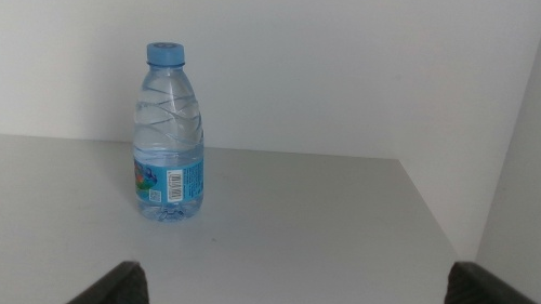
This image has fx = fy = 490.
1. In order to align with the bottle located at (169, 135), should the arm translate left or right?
Left.
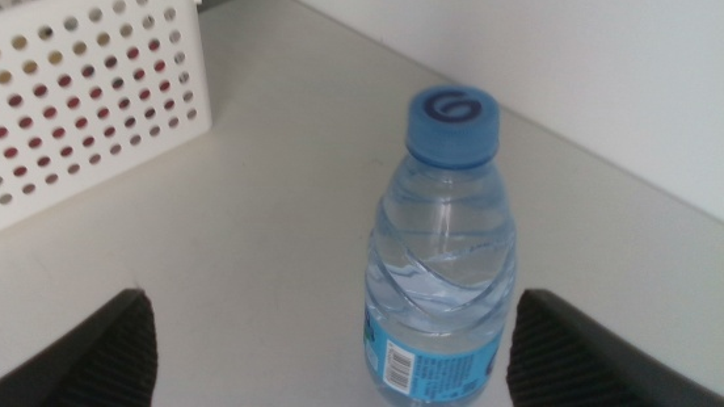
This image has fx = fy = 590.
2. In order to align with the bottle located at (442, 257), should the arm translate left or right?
Right.
